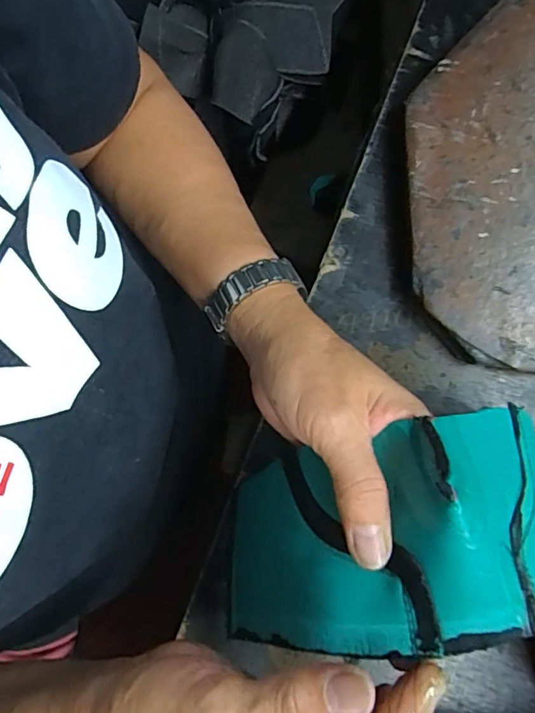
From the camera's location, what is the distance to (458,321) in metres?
0.307

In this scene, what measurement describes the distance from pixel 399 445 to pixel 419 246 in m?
0.145

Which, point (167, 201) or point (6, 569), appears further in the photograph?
point (167, 201)

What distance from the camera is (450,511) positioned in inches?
7.57

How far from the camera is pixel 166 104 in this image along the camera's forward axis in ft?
1.002

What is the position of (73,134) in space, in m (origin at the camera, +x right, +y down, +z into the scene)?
(-0.100, -0.117, 0.258)

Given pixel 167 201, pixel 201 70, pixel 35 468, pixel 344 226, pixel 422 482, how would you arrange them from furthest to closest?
pixel 201 70, pixel 344 226, pixel 167 201, pixel 35 468, pixel 422 482

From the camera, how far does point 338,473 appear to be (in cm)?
21.5

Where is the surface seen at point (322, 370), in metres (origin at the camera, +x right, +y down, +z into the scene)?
(0.025, 0.004, 0.228)

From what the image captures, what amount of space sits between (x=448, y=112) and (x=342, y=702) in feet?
1.055

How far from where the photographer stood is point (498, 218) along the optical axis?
1.018 ft

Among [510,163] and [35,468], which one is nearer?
[35,468]

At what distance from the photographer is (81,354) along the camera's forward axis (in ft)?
0.745

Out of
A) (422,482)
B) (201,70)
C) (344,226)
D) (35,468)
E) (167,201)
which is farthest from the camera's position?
(201,70)

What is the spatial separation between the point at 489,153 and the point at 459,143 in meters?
0.020

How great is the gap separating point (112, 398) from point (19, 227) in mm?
97

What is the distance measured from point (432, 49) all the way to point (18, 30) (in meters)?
0.278

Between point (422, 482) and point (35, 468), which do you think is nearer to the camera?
point (422, 482)

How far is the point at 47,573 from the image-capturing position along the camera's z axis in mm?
251

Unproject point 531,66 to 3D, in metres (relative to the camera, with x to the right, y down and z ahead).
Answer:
(0.177, -0.195, 0.313)

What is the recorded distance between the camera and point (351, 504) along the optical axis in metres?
0.212

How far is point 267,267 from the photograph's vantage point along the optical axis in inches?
10.52

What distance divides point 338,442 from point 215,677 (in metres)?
0.099
